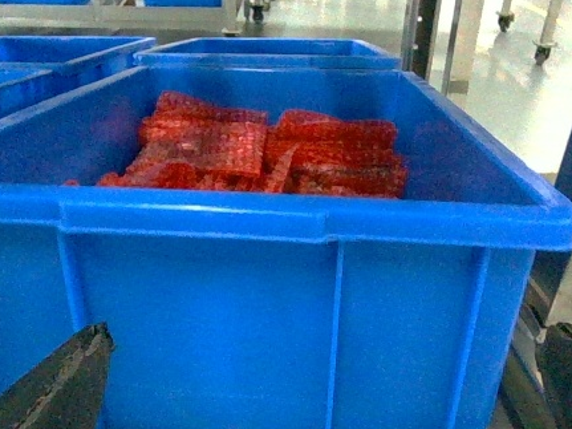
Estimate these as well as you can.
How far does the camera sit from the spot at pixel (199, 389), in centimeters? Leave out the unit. 29.0
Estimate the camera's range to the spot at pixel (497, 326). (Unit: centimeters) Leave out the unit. 26.3
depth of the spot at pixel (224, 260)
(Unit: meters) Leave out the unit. 0.251
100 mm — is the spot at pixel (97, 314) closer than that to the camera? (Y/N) N.
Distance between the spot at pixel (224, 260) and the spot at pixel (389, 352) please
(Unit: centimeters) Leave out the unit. 9.7
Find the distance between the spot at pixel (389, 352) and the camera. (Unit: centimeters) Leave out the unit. 27.2
